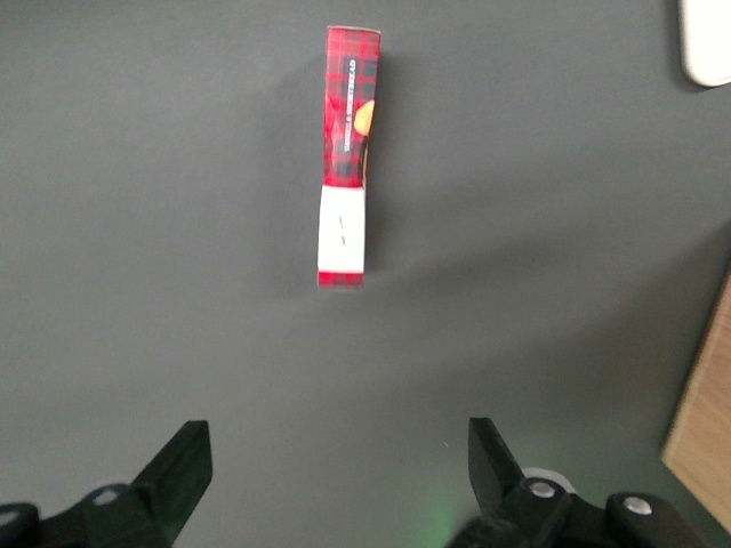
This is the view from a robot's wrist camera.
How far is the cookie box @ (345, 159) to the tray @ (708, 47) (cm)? 38.6 centimetres
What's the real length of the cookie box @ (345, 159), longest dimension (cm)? 20.6 centimetres
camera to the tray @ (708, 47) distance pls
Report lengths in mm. 438 millimetres
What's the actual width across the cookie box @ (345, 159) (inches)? 1.4 inches
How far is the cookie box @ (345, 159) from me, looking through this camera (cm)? 36.2 centimetres
